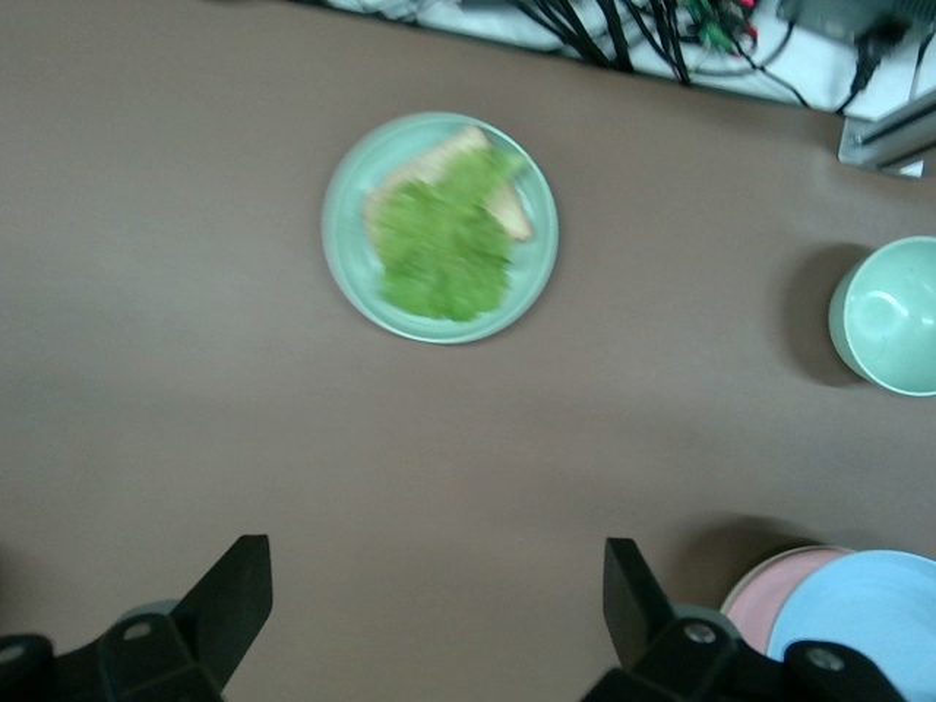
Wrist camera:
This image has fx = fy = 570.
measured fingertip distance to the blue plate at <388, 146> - 42.0 centimeters
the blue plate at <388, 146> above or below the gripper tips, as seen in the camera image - above
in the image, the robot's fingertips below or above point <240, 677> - above
